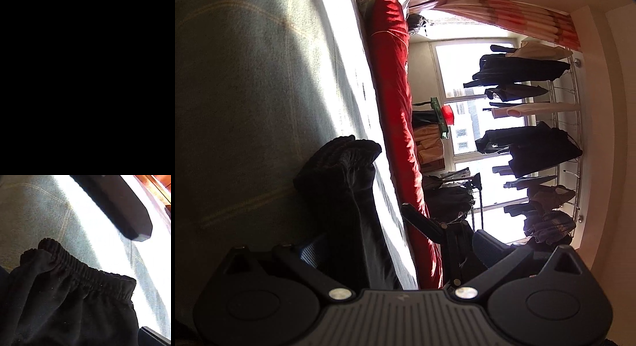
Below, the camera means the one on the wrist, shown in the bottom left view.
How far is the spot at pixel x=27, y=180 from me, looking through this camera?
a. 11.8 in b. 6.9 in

a.

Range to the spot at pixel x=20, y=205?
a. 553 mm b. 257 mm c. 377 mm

b.

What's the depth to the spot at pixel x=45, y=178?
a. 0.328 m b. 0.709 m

a.

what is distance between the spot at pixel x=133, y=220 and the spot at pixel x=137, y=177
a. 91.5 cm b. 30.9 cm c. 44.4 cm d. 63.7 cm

a.

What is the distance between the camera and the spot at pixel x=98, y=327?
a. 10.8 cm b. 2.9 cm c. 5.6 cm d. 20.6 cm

d.

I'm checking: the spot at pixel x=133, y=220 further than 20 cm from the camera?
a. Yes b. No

b.

